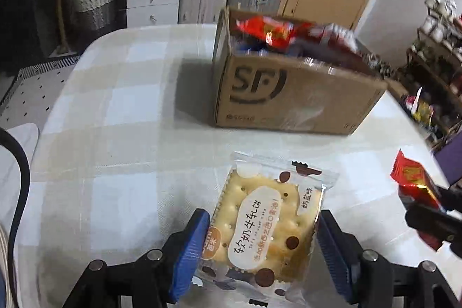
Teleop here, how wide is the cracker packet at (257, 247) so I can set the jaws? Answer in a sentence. My estimate is 5.7 centimetres.
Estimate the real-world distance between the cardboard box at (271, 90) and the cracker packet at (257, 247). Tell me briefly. About 15.7 centimetres, straight-line.
